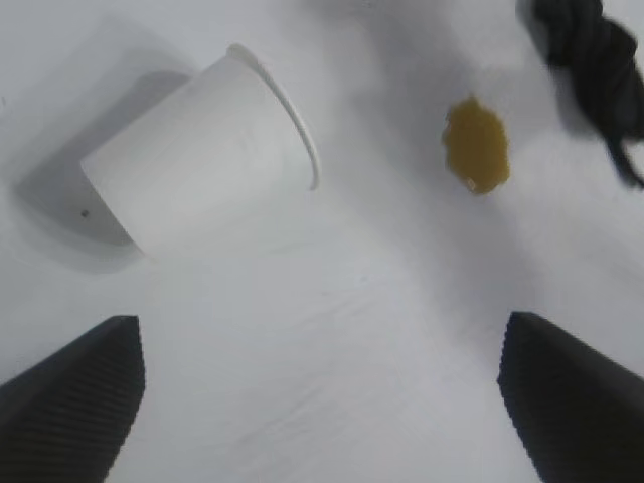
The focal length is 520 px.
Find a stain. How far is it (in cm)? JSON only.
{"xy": [477, 144], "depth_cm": 28.9}
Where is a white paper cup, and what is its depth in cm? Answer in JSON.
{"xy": [201, 152], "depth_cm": 18.1}
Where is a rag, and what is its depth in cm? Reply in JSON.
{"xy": [593, 50], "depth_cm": 29.3}
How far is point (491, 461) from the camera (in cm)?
28.5
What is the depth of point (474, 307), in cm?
28.7
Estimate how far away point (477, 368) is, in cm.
28.5
